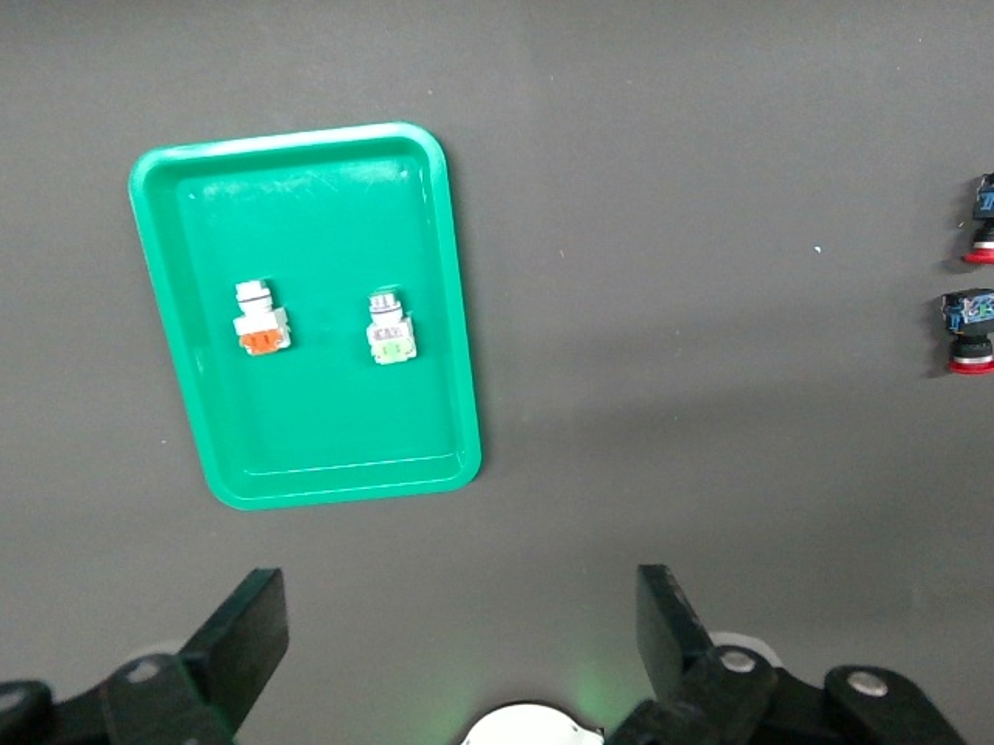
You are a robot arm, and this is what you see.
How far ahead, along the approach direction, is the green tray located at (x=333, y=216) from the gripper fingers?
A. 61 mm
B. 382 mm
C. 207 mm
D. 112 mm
B.
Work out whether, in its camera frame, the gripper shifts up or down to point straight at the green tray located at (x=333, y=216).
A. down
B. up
B.
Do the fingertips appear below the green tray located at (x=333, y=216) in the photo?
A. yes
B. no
A.
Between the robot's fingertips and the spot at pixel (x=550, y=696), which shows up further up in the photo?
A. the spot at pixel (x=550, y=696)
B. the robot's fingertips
B.
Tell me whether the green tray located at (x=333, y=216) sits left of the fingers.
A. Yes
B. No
A.
